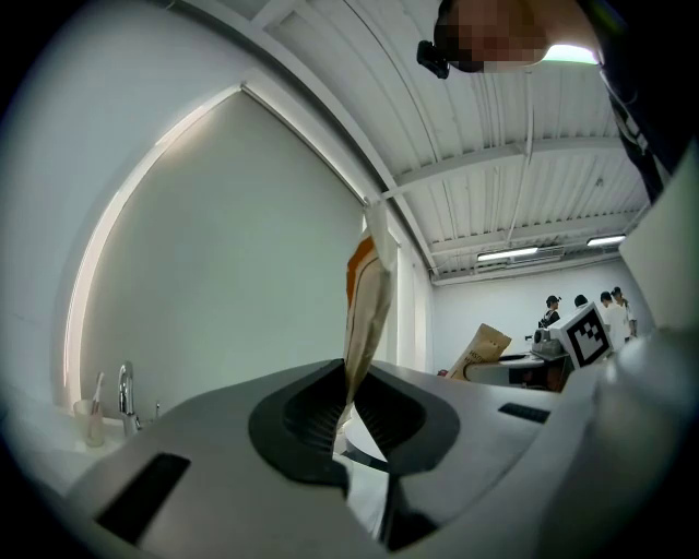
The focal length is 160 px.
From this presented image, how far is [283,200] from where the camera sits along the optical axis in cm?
92.8

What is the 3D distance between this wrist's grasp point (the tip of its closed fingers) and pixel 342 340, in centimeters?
119.7

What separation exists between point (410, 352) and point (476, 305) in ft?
8.813

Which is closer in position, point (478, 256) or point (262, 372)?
point (262, 372)

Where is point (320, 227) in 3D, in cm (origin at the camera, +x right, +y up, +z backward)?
(-21.7, 39.2, -118.3)

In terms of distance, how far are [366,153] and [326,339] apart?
1.682m

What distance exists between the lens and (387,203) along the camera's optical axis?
6.341 feet

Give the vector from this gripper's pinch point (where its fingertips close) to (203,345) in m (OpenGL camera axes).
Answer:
(-0.591, -0.208, -0.396)

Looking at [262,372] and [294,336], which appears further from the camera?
[294,336]

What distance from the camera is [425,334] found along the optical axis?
2.840 metres

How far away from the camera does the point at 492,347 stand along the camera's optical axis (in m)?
0.174

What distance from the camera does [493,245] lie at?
2502mm

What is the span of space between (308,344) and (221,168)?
43.01 inches

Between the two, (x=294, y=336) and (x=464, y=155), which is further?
(x=464, y=155)

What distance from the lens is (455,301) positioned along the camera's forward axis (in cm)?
389.3

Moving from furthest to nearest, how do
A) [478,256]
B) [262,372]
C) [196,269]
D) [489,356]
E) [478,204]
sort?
[478,256] > [478,204] > [262,372] > [196,269] > [489,356]

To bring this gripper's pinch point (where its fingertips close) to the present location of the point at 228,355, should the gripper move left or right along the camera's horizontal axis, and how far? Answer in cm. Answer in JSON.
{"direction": "left", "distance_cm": 52.8}

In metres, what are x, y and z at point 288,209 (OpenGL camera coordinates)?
(-0.383, 0.449, -0.957)

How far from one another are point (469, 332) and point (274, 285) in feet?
14.819

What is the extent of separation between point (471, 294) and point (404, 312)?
8.944 ft

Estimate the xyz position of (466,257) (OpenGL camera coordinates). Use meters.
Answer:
(2.787, 0.551, -3.434)

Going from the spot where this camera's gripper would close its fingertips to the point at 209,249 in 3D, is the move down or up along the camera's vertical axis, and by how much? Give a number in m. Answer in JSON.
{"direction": "up", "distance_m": 0.185}

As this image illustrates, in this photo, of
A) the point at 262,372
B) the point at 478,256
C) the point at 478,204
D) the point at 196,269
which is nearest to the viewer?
the point at 196,269

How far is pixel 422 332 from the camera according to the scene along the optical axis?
110.33 inches

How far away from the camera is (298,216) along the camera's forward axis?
1.020 meters

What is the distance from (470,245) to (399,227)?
1.647 meters

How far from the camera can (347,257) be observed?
1.437 meters
